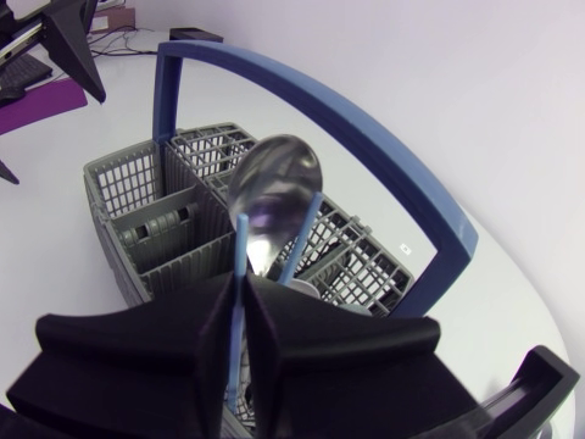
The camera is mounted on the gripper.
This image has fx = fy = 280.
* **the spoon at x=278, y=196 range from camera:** 0.108 metres.
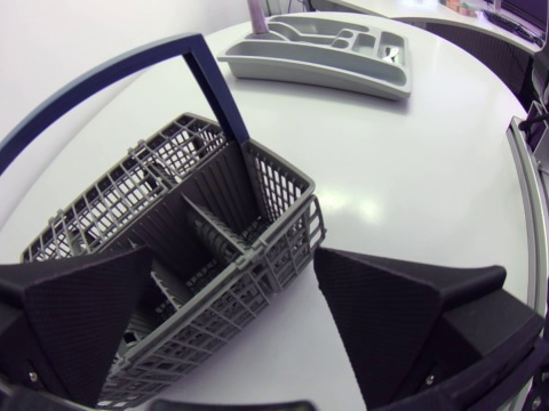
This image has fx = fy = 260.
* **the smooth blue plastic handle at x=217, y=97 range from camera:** 0.142 metres.
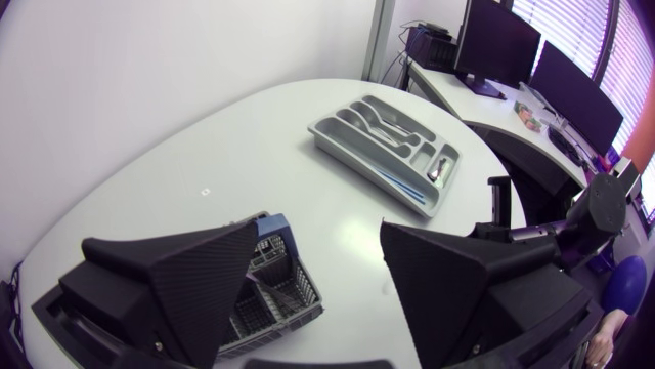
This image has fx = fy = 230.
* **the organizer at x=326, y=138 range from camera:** 0.530 metres.
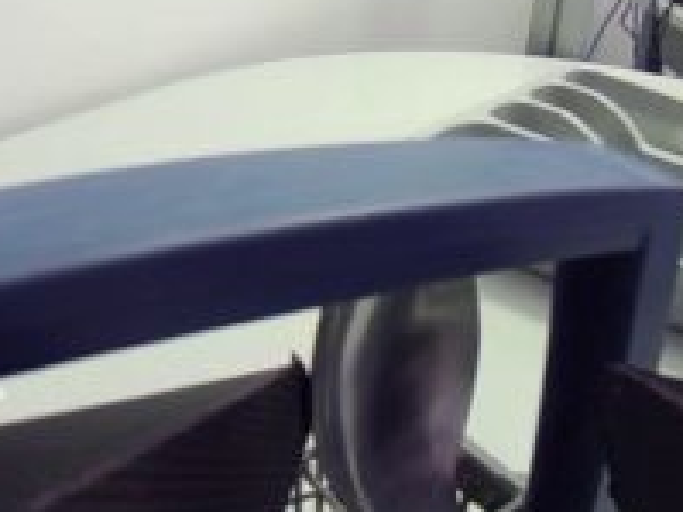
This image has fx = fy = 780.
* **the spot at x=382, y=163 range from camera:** 0.083 metres.
